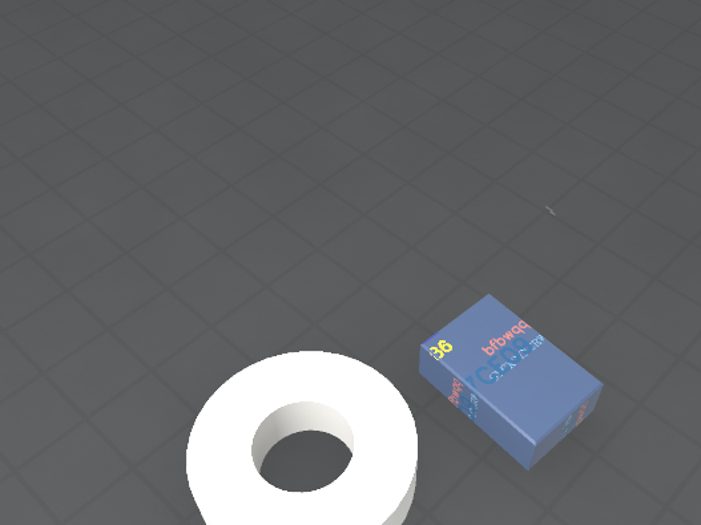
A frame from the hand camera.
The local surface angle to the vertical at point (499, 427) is 0 deg.
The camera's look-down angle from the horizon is 48 deg.
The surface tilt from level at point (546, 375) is 0 deg.
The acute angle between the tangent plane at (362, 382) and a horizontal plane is 0 deg.
